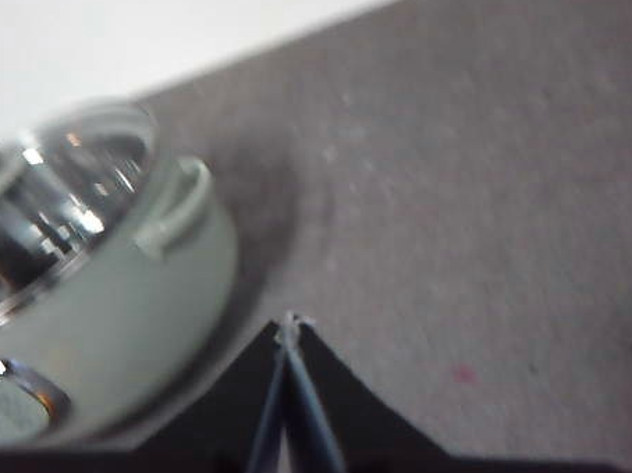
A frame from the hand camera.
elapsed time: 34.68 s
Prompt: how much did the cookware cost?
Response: Can't tell from the photo.

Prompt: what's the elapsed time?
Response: The elapsed time is 34.68 s.

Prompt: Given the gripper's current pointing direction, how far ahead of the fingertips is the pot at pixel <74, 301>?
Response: 20.7 cm

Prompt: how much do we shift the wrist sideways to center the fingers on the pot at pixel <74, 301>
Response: Left by 12.7 cm

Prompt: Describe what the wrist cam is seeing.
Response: A pale green pot with a clear lid sits at the left on a dark grayish, speckled surface. Dark gripper parts poke in from the bottom edge, and there's a white area in the top left. The image is fairly blurry.

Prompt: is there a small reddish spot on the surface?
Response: Yes, there's a small pinkish-red spot toward the lower right.

